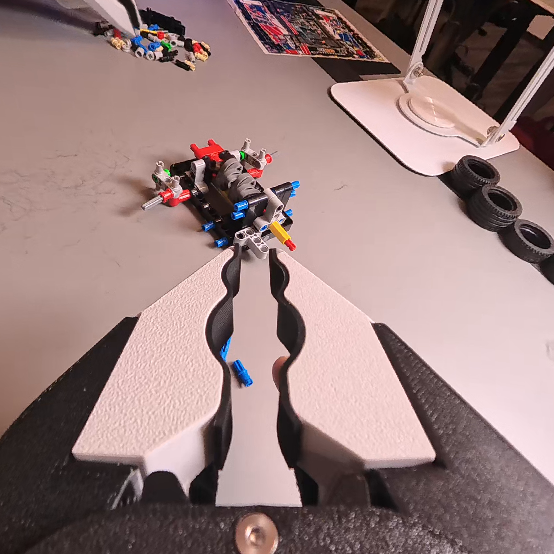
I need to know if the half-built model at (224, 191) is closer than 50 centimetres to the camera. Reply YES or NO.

YES

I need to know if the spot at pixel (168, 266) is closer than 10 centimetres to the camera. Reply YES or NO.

NO

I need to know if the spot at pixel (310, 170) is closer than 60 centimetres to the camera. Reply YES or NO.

YES

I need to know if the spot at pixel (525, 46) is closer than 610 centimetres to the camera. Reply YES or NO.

YES

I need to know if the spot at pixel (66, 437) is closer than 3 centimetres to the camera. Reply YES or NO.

NO

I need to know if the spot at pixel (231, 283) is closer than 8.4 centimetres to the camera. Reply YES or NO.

NO

